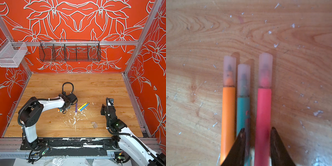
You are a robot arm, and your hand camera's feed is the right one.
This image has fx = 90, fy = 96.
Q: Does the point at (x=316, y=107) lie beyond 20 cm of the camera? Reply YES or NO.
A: NO
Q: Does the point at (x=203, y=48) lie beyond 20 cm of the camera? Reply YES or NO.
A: NO
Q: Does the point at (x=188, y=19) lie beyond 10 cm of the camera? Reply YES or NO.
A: YES
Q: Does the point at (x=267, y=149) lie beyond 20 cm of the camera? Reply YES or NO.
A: NO
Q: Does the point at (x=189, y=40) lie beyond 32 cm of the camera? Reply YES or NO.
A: NO
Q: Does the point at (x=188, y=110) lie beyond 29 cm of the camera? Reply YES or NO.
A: NO
